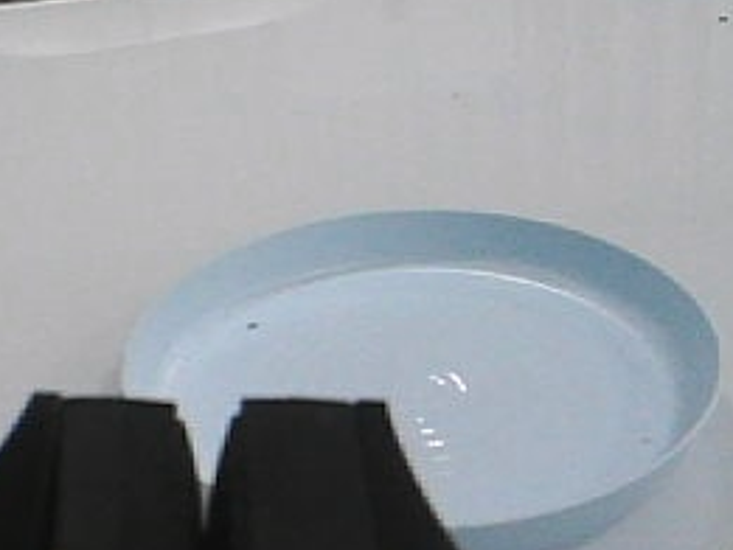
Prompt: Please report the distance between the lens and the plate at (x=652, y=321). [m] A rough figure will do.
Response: It's 0.48m away.

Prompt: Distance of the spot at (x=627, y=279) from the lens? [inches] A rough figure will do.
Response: Maybe 19in.

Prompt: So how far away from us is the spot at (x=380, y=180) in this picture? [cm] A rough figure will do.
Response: Approximately 60cm.

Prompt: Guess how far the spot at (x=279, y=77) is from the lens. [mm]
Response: 712mm.

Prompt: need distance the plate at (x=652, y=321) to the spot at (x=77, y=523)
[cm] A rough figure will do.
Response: Looks like 40cm.

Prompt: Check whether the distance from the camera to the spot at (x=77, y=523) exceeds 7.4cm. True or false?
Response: true

